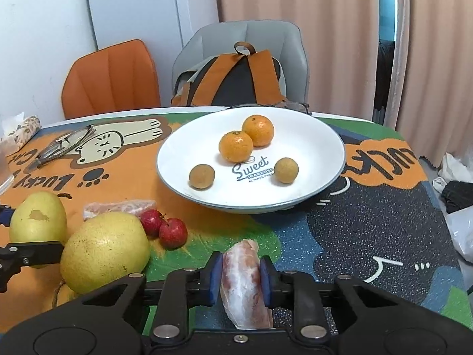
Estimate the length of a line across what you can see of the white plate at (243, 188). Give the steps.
True span ≈ 19.4 cm
Opposite edges: (156, 164), (345, 156)
Span in pixels = sqrt((345 - 156)^2 + (164 - 156)^2) = 189 px
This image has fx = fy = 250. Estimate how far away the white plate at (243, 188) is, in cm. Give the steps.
Depth = focal length * true span / span in pixels = 250 * 19.4 / 189 = 25.7 cm
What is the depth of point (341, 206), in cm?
24.1
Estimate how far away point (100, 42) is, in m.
0.932
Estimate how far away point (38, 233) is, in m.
0.152
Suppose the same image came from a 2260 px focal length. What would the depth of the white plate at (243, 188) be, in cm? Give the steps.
Depth = focal length * true span / span in pixels = 2260 * 19.4 / 189 = 232.0 cm
